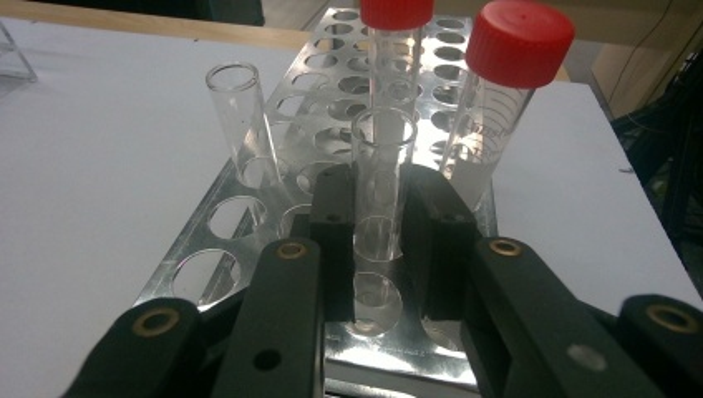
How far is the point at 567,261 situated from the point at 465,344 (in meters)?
0.154

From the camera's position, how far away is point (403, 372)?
8.7 centimetres

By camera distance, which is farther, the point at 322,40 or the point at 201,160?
the point at 201,160

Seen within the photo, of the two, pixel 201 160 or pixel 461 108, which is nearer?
pixel 461 108

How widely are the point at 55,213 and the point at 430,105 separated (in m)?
0.225

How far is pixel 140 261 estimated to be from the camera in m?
0.192

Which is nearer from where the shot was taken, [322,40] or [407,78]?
[407,78]

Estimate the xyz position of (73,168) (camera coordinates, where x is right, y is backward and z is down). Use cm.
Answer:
(-18.8, -24.2, -2.1)

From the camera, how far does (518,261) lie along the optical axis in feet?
0.224

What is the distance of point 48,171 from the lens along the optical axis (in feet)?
0.783

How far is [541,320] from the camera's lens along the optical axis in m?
0.054

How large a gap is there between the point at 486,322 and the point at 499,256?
1.3 cm

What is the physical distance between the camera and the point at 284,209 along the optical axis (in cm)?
12.3

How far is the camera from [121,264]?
0.625 feet

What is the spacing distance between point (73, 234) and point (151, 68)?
0.654 ft

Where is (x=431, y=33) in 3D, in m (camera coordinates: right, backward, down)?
(0.051, -0.228, -0.104)

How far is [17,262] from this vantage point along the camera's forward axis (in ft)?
0.622

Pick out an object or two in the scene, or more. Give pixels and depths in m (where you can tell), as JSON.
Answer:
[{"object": "metal rack", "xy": [249, 216], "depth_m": 0.123}, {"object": "open glass tube", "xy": [380, 191]}]
